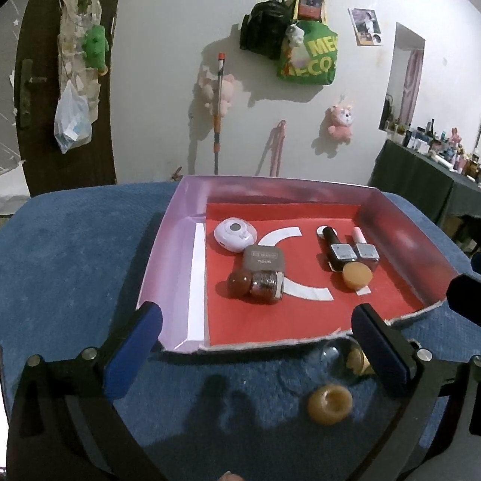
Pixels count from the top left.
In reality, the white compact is 2 inches wide.
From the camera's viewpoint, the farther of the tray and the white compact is the white compact.
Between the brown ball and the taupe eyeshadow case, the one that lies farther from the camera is the taupe eyeshadow case.
